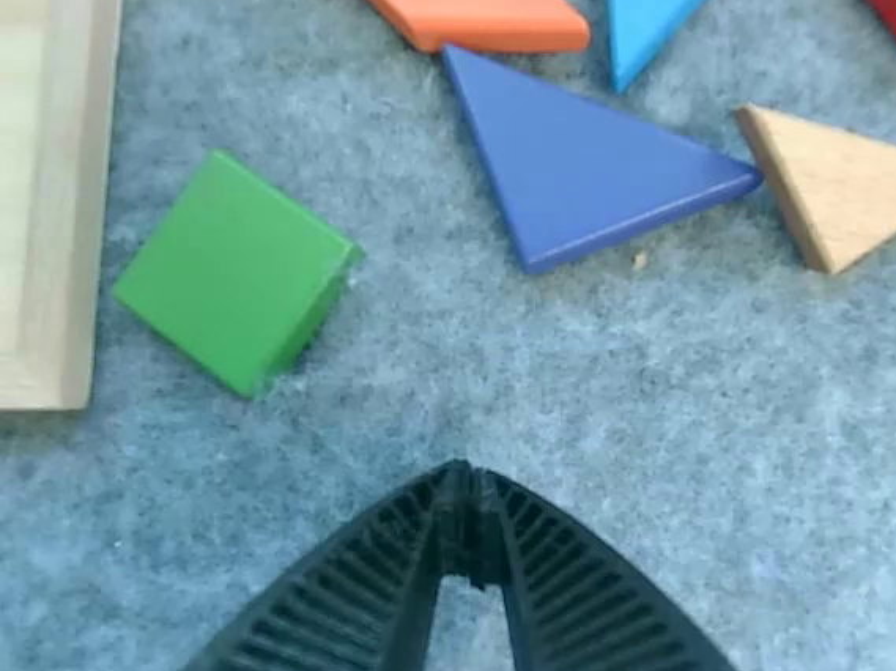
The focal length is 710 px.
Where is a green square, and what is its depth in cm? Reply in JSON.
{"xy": [236, 271], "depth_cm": 13.3}
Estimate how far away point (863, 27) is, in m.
0.14
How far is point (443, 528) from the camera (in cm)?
11.1
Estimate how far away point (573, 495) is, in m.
0.13
